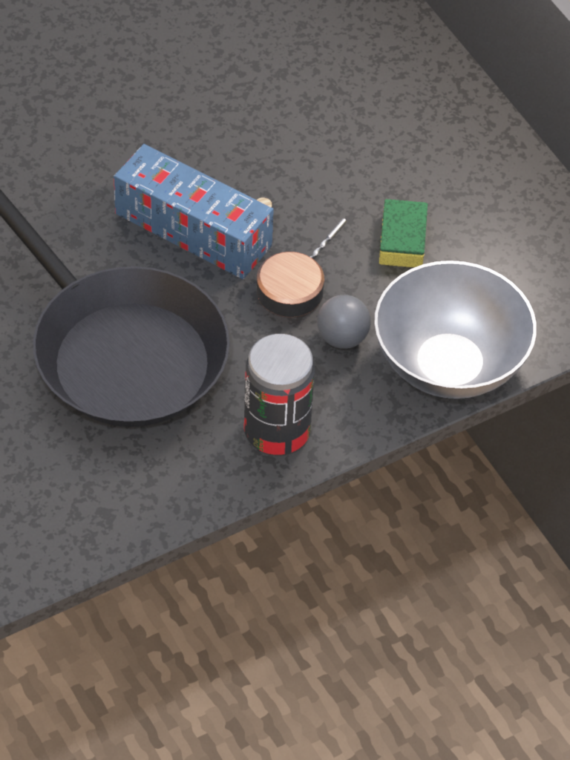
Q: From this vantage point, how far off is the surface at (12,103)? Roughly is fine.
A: About 3.1 m.
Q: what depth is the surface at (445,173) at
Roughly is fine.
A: About 3.0 m.
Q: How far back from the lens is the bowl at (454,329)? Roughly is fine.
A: About 2.9 m.
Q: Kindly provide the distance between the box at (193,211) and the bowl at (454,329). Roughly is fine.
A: About 0.4 m.
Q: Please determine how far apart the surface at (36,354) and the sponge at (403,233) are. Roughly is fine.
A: About 0.5 m.
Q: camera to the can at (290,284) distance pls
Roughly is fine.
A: About 2.9 m.
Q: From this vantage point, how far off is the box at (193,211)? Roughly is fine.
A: About 2.9 m.
